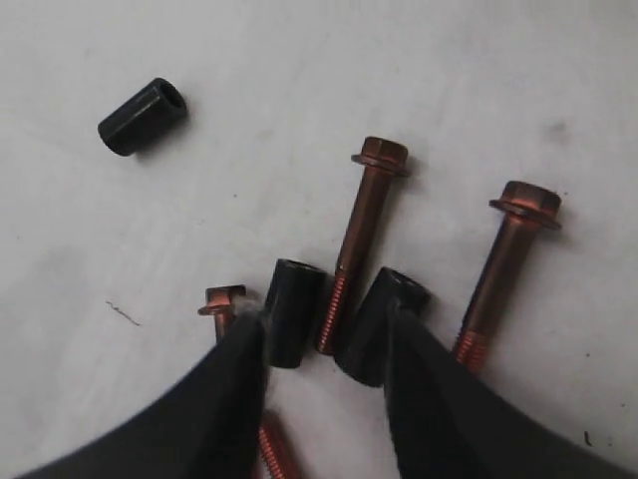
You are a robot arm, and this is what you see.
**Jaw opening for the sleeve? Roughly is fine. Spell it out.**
two centimetres

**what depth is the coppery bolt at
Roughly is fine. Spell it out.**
sixteen centimetres

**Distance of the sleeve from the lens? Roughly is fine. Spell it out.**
sixteen centimetres

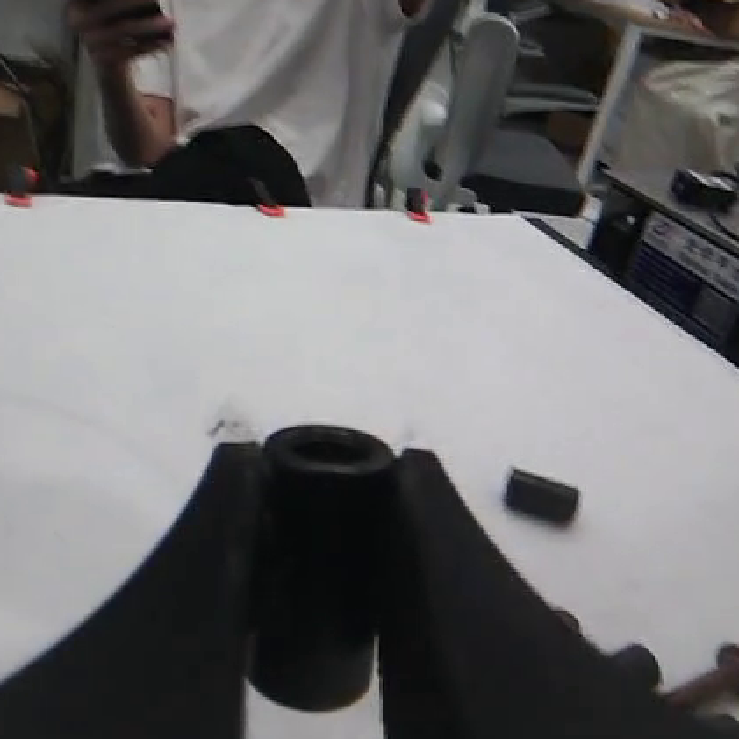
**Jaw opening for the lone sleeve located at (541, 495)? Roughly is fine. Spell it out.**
two centimetres

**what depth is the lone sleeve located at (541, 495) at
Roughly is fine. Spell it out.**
forty-two centimetres

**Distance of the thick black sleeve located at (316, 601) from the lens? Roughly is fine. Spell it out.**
ten centimetres

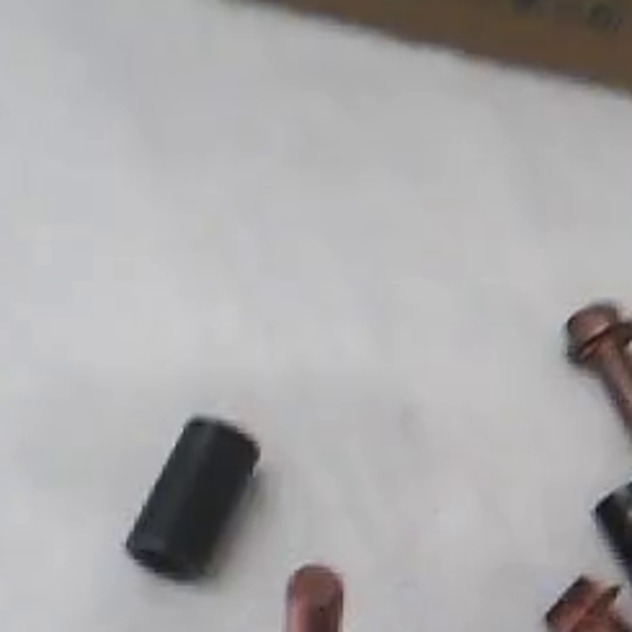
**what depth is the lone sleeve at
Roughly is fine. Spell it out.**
twenty-seven centimetres

